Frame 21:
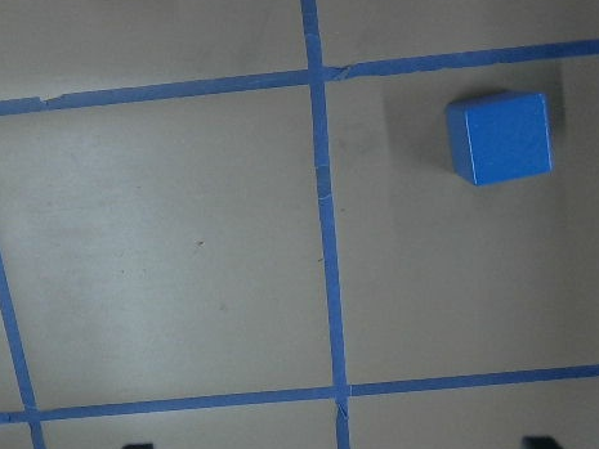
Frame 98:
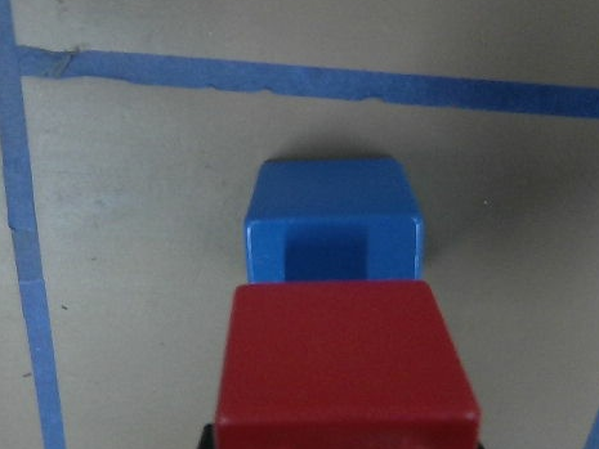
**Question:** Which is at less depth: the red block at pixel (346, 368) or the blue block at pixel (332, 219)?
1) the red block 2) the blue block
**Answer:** 1) the red block

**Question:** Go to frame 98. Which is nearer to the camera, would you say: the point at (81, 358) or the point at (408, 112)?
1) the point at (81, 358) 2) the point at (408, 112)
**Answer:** 2) the point at (408, 112)

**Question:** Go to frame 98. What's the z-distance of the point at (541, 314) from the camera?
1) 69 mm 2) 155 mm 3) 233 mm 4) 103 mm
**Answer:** 3) 233 mm

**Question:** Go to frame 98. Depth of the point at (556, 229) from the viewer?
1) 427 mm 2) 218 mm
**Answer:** 2) 218 mm

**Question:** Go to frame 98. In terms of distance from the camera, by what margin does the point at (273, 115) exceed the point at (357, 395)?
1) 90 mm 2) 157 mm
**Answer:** 1) 90 mm

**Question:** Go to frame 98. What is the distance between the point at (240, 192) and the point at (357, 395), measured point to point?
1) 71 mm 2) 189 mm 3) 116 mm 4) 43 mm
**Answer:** 3) 116 mm

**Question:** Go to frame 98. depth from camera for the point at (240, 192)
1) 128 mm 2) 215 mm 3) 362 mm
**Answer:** 2) 215 mm

